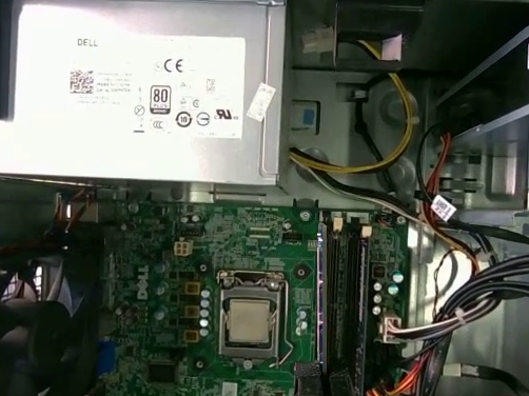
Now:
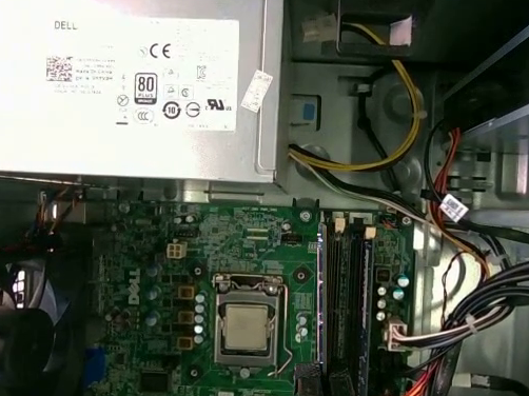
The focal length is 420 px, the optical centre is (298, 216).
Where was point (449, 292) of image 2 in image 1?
[441, 287]
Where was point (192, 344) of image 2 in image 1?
[198, 337]
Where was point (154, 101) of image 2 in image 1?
[168, 111]
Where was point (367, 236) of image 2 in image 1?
[363, 234]
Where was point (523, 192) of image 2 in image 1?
[512, 192]
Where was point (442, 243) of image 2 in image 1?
[435, 241]
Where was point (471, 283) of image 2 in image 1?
[462, 279]
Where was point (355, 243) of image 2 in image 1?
[352, 241]
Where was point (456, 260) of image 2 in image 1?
[448, 257]
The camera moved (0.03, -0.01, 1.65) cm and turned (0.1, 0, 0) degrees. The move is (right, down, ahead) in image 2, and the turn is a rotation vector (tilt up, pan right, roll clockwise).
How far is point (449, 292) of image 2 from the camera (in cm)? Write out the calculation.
In image 1: (441, 287)
Lens distortion: small
With the camera's turn undone = (441, 287) rotated by (-0.1, 0, 0) degrees = (441, 288)
Disparity in x = 441 - 449 = -8 px, too small to triangulate
Estimated depth ~ 31.3 cm
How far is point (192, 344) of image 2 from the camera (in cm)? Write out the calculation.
In image 1: (198, 337)
Lens distortion: small
With the camera's turn undone = (198, 337) rotated by (-0.1, 0, 0) degrees = (198, 338)
Disparity in x = 198 - 192 = 6 px, too small to triangulate
Estimated depth ~ 30.2 cm
